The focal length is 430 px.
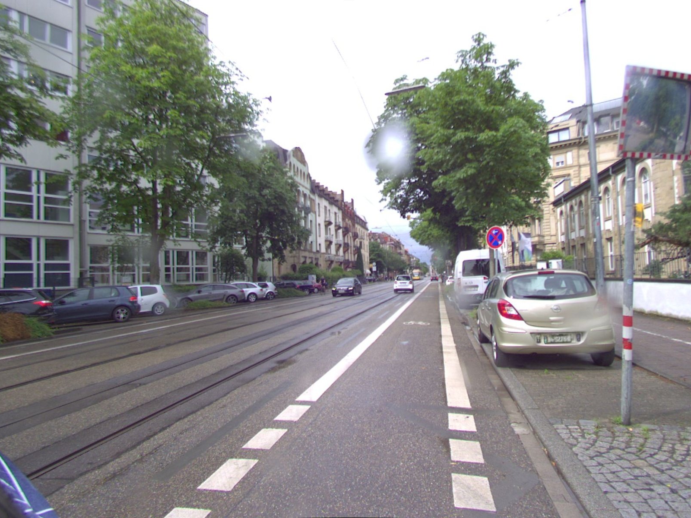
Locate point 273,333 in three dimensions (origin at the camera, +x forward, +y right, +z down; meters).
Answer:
(11.48, -1.90, 1.92)

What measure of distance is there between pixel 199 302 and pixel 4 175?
12.1m

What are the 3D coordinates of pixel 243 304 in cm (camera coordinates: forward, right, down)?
(2996, -703, 302)

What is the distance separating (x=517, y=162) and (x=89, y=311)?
16.4 meters

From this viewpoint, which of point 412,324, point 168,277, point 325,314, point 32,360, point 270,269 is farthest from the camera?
point 270,269

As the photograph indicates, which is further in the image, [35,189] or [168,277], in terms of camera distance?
[168,277]

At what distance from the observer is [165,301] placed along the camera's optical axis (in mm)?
20295

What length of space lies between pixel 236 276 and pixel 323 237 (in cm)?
3666

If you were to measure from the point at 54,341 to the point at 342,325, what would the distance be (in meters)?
8.05

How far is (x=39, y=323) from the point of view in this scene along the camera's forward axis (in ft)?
43.3

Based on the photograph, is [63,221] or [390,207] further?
[390,207]

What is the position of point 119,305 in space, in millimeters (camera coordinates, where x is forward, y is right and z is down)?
(17068, -8878, 1787)

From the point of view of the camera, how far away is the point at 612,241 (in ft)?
99.5

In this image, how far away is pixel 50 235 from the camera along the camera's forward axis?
24.7 m

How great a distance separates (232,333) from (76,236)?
19.6 m

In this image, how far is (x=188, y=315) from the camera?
20.0 m

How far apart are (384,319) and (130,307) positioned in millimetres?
10370

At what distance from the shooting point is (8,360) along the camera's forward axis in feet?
28.9

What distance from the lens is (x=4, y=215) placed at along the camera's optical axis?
23267 mm

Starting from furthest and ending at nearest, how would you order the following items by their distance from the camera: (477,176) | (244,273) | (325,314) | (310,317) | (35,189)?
(244,273) > (35,189) > (325,314) > (310,317) > (477,176)

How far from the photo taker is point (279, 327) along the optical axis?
12.9 meters

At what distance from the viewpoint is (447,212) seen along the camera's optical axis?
3171 cm

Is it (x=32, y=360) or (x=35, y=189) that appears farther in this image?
(x=35, y=189)
